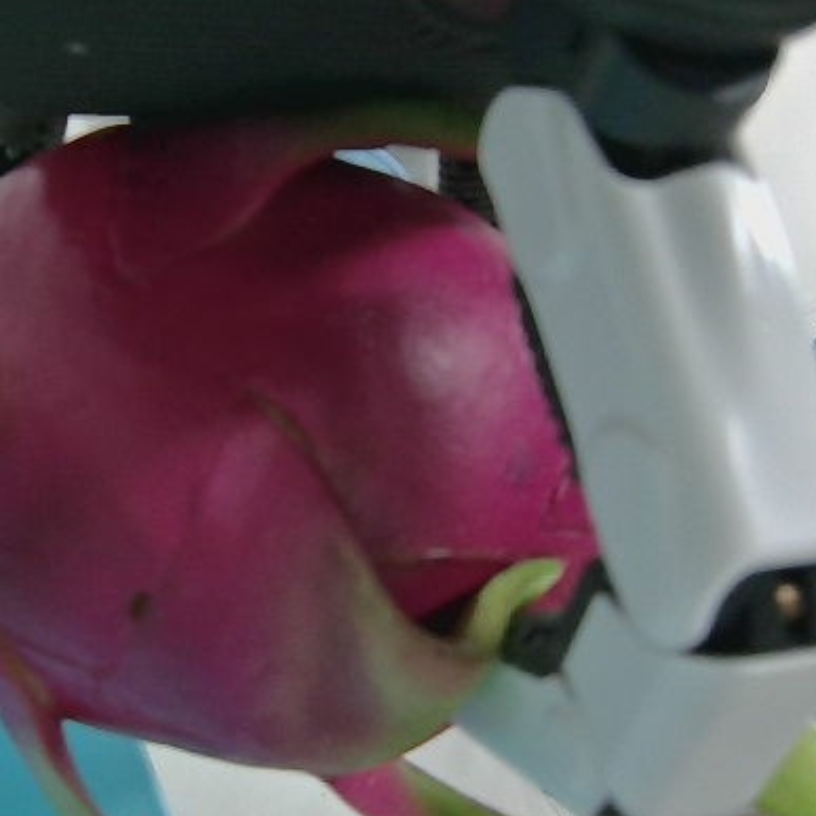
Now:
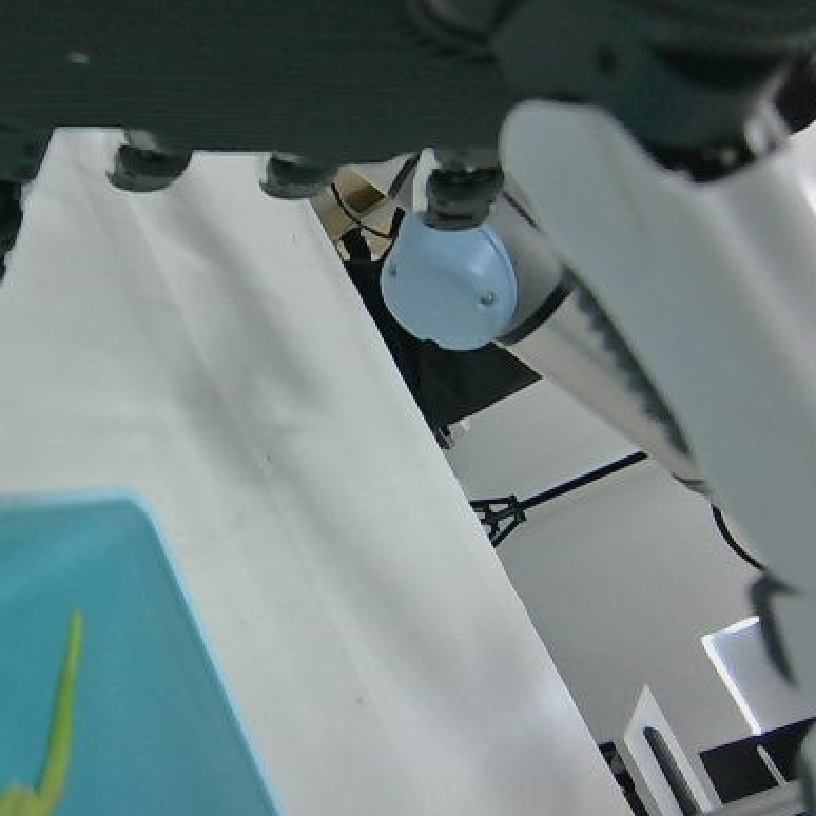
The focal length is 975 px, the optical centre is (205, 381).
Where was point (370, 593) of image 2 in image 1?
hidden
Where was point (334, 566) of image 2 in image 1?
hidden
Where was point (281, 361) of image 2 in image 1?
hidden
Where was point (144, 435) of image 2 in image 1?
hidden
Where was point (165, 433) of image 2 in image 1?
hidden
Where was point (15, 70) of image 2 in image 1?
on the gripper
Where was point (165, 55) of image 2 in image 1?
on the gripper
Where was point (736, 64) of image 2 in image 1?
on the gripper
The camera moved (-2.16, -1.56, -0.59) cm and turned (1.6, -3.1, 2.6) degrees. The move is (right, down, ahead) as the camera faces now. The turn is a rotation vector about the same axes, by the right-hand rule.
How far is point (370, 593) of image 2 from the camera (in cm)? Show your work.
In image 1: hidden, so can't triangulate
Estimated depth ≈ 71.0 cm
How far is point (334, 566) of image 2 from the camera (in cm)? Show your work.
In image 1: hidden, so can't triangulate
Estimated depth ≈ 67.7 cm
